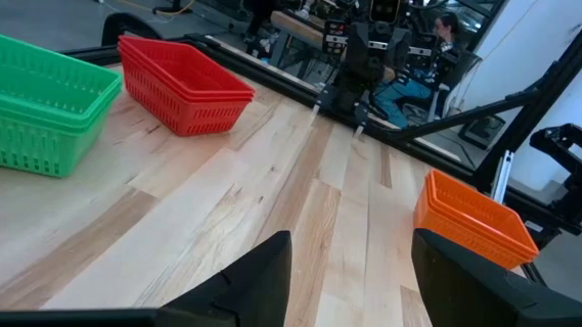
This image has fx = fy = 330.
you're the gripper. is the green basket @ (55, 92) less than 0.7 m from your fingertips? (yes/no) yes
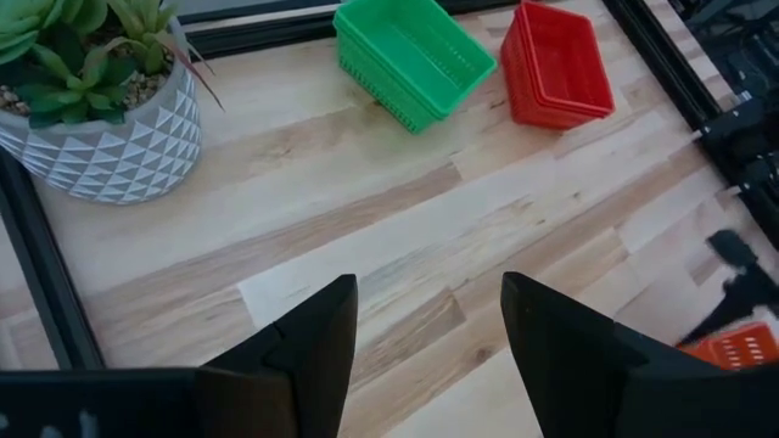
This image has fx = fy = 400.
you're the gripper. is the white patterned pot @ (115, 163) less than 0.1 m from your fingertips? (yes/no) no
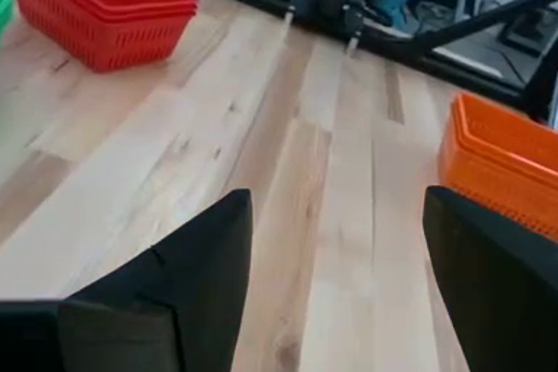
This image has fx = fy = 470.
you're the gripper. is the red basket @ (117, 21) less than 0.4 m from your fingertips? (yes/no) yes
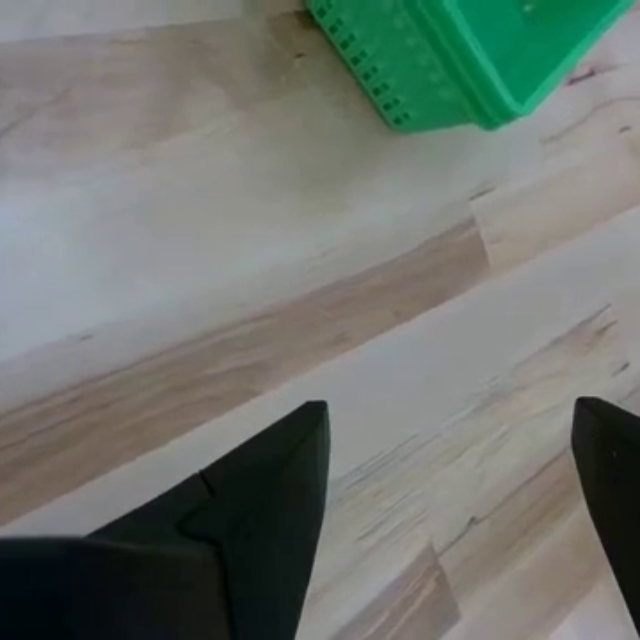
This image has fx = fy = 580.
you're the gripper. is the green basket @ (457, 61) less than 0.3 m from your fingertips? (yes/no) yes
